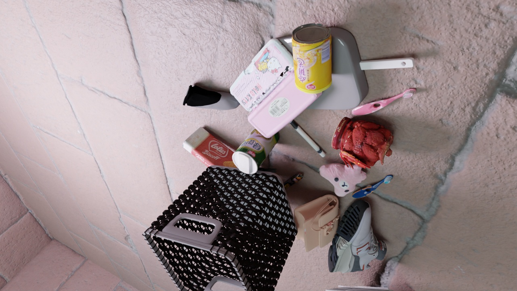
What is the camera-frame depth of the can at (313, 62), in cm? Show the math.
Edge pixels: (311, 23), (313, 93)
Real span across the view: about 12.3 cm
Span in pixels = sqrt((313 - 311)^2 + (93 - 23)^2) = 70 px
Focal length: about 370 px
Distance = focal length * real span / span in pixels = 370 * 12.3 / 70 = 65.0 cm
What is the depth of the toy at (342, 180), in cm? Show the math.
Edge pixels: (319, 174), (366, 174)
Real span across the view: about 10.8 cm
Span in pixels = 366 - 319 = 47 px
Distance = focal length * real span / span in pixels = 370 * 10.8 / 47 = 85.0 cm
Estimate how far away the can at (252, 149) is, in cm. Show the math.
Edge pixels: (277, 132), (248, 174)
Real span across the view: about 12.2 cm
Span in pixels = sqrt((277 - 248)^2 + (174 - 132)^2) = 51 px
Distance = focal length * real span / span in pixels = 370 * 12.2 / 51 = 88.5 cm
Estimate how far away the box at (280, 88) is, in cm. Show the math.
Edge pixels: (237, 101), (291, 54)
Real span across the view: about 15.1 cm
Span in pixels = sqrt((291 - 237)^2 + (101 - 54)^2) = 72 px
Distance = focal length * real span / span in pixels = 370 * 15.1 / 72 = 77.6 cm
